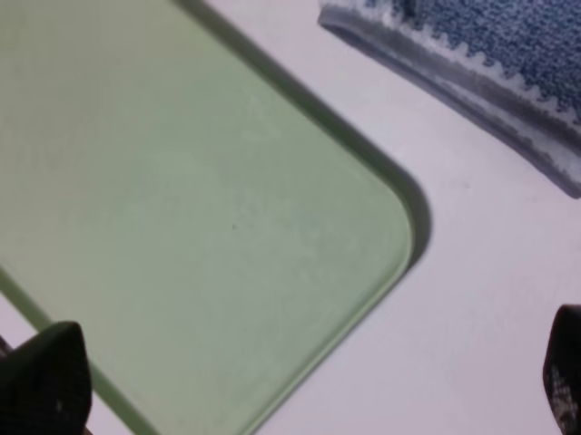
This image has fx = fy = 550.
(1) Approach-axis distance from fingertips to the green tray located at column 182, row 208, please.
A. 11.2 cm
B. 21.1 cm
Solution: B. 21.1 cm
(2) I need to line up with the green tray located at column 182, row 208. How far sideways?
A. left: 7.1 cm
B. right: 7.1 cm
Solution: A. left: 7.1 cm
